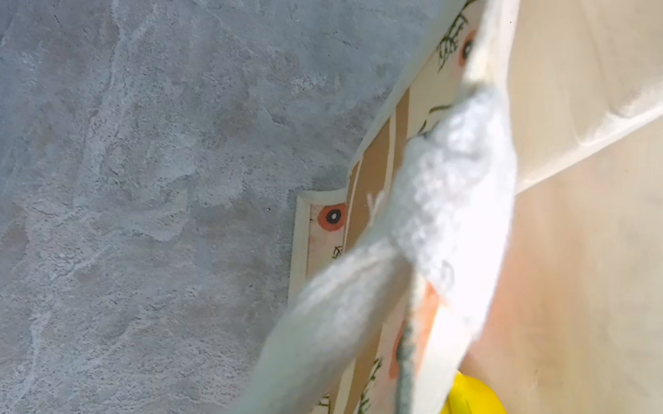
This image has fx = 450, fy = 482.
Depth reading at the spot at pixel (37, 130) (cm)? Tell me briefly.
Somewhere near 34.3 cm.
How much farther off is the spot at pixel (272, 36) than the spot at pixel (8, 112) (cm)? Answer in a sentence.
It's 7.2 cm farther away.
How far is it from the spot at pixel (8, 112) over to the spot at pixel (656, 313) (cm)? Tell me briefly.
Somewhere around 41.5 cm.
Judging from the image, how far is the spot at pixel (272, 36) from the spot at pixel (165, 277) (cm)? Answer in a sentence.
I'd say 21.5 cm.
